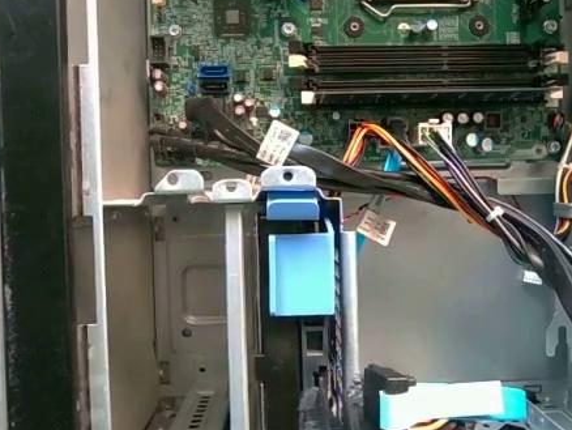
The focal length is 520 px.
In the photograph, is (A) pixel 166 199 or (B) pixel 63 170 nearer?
(B) pixel 63 170

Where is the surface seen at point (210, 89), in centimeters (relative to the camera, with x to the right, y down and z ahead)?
(-4.3, -7.2, 29.9)

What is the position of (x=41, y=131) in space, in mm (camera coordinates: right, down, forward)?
(-68, -23, 144)

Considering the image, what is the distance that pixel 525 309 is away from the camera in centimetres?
32.5

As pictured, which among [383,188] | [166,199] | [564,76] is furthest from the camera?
[564,76]

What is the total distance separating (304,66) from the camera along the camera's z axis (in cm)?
28.7

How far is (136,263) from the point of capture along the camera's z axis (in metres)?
0.280

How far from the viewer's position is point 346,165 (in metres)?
0.241

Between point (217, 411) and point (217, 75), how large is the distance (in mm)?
186

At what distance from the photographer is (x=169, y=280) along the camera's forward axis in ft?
1.042

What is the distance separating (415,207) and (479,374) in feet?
0.377

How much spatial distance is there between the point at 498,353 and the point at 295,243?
225 millimetres

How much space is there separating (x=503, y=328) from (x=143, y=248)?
0.228 m

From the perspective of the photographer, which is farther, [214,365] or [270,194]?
[214,365]

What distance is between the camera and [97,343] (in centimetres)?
15.4

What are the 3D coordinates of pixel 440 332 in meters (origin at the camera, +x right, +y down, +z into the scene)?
(0.098, 0.075, 0.326)

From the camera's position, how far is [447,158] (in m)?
0.261

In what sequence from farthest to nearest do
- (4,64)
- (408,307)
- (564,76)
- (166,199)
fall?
(408,307) → (564,76) → (166,199) → (4,64)

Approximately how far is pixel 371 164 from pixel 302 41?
0.267ft

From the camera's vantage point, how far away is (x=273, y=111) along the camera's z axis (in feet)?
0.983

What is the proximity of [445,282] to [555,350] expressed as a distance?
76 millimetres

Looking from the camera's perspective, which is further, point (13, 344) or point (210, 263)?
point (210, 263)

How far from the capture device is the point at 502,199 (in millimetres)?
315
